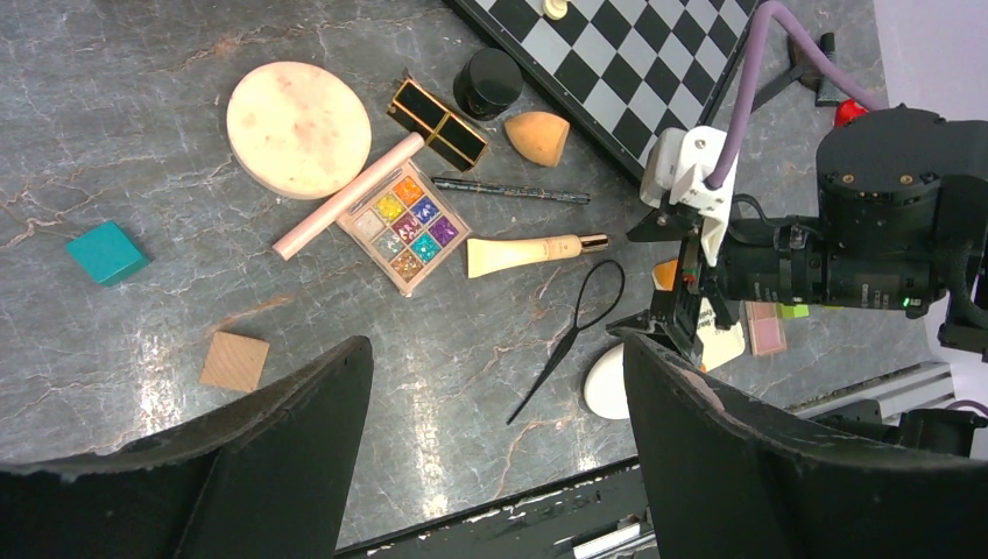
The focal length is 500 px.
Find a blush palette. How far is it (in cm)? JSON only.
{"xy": [406, 226], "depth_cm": 35.9}
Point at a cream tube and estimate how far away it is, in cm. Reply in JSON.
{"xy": [492, 255], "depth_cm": 38.1}
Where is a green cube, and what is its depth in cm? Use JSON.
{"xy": [104, 250], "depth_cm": 26.3}
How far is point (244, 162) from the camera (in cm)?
31.0
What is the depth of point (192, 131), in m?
0.309
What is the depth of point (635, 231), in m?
0.425
